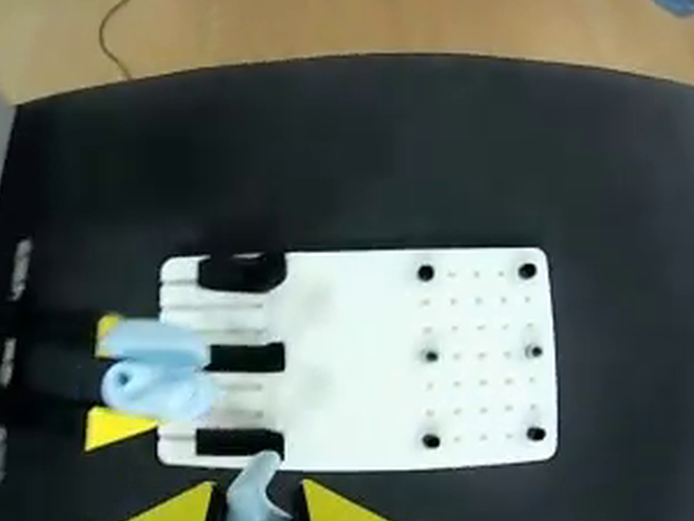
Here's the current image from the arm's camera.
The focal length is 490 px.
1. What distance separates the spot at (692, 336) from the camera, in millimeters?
347
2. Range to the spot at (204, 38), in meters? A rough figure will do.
1.36
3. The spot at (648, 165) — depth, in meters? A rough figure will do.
0.39
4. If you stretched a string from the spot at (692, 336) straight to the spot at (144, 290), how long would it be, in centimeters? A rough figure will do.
47
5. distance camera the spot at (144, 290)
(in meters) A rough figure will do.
0.36
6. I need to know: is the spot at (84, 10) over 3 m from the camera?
No
